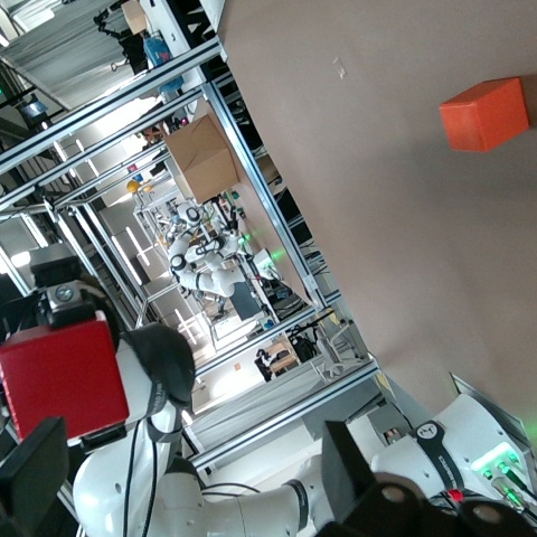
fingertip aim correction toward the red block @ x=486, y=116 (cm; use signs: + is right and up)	+24.5, +17.0
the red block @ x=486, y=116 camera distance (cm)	38.4
